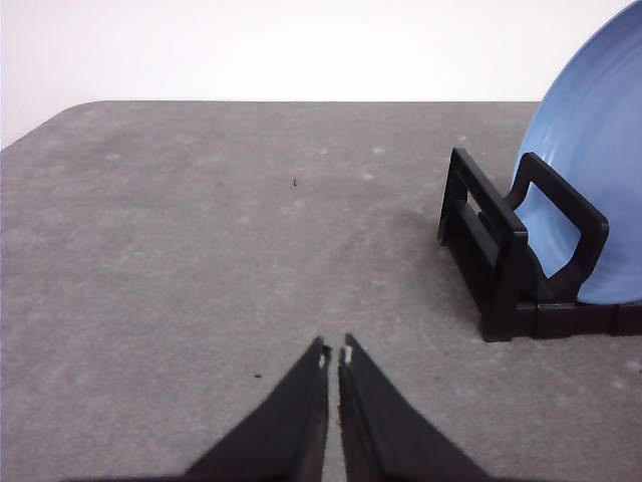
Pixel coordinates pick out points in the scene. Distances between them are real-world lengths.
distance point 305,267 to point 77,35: 581 mm.
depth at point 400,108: 709 mm.
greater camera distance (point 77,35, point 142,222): Point 77,35.
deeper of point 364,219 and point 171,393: Point 364,219.
